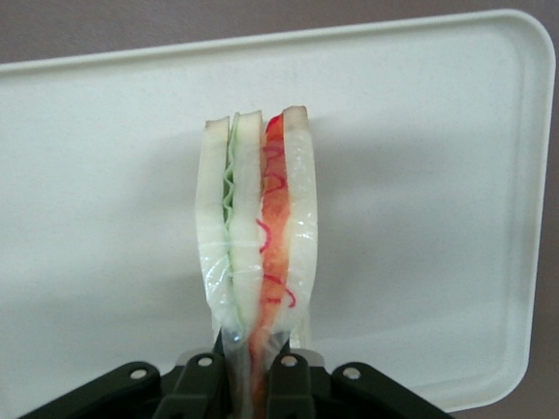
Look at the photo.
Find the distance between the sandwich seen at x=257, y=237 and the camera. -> 11.8cm
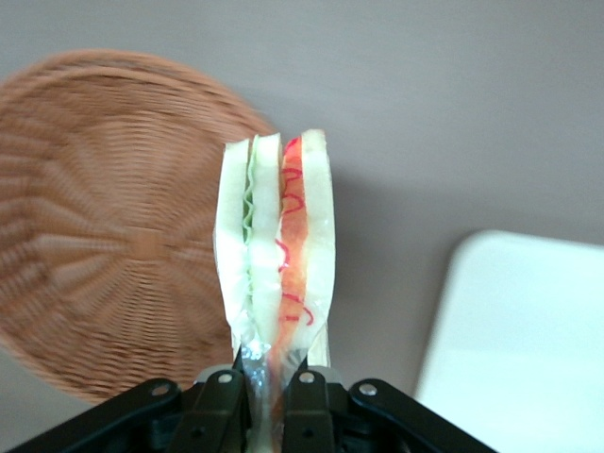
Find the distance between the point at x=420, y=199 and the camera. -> 31.4cm
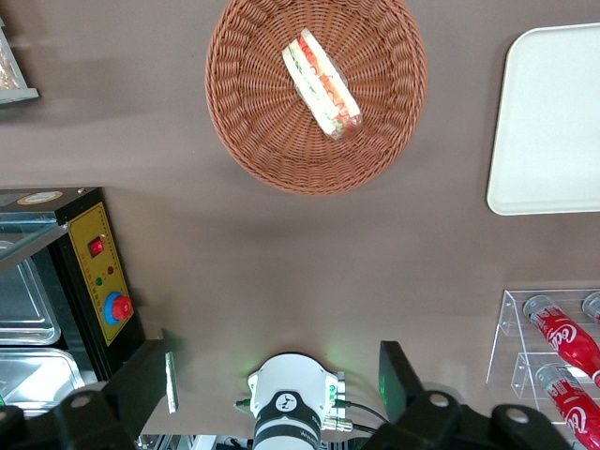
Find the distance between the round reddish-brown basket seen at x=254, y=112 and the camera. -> 53.9cm
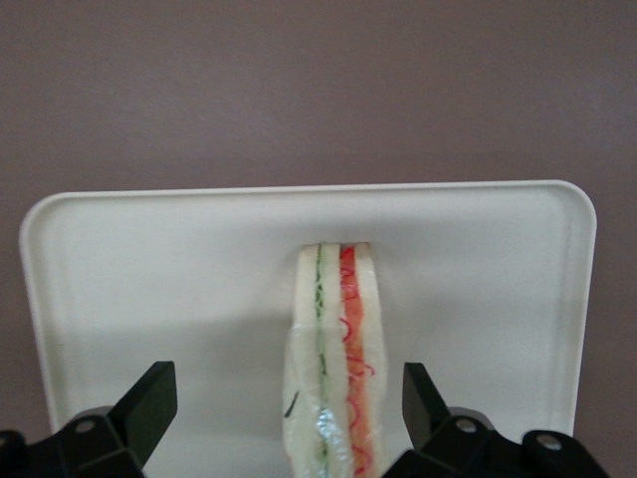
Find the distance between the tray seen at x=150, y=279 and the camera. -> 26.2cm
